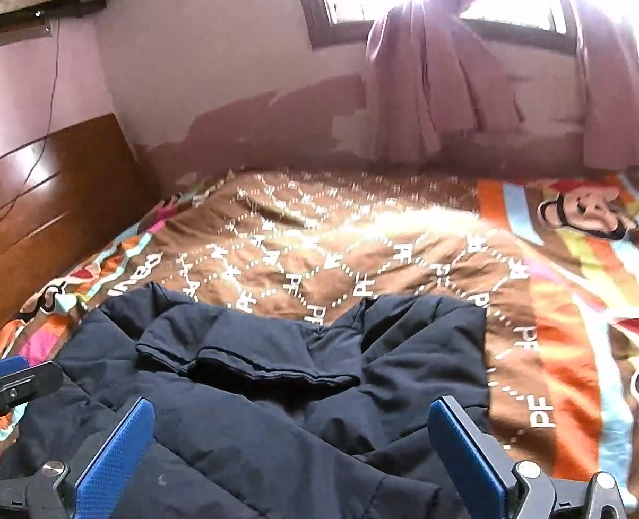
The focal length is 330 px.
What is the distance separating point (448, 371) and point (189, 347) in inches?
10.29

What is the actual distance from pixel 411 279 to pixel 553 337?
197mm

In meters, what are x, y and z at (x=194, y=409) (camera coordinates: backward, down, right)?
(-0.230, 0.120, -0.101)

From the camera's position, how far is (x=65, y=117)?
954 millimetres

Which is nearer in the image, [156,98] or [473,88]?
[473,88]

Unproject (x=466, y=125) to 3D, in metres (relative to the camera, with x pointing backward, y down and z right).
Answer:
(-0.867, -0.420, 0.450)

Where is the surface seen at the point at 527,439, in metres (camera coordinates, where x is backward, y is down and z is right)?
(-0.198, 0.138, 0.178)

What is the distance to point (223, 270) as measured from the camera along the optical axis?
1.771 ft

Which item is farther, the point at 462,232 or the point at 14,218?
the point at 14,218

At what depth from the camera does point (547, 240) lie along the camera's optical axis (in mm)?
599

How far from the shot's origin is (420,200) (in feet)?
2.529

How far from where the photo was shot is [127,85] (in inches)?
45.43

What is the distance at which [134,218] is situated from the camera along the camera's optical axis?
1277mm

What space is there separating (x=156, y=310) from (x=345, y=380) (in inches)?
10.94

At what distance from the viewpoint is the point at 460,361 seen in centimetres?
24.9

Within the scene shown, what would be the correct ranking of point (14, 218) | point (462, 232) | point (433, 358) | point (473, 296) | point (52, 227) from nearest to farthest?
point (433, 358) → point (473, 296) → point (462, 232) → point (14, 218) → point (52, 227)

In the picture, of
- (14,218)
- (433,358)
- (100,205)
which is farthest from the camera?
(100,205)

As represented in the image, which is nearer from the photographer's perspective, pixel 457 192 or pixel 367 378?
pixel 367 378

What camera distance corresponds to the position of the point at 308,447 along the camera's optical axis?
0.696 ft

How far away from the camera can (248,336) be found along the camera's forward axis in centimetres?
31.7

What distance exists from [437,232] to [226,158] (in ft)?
3.411

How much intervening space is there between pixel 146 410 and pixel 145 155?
155.3 centimetres

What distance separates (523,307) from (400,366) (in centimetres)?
16.7
